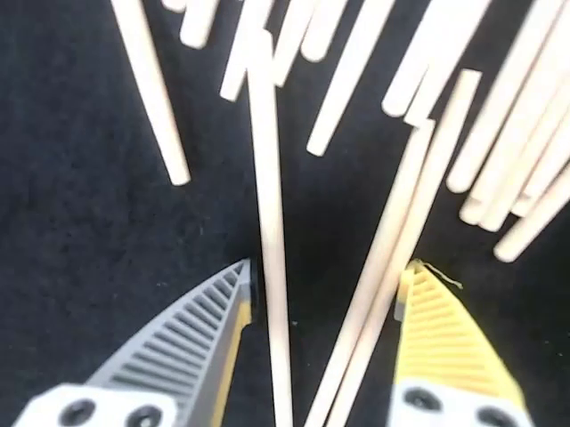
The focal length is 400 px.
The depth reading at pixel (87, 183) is 3.8 inches.
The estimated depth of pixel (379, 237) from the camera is 3.9 inches.
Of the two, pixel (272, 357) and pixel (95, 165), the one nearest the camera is pixel (95, 165).
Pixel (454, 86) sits 3.2 inches from the camera.
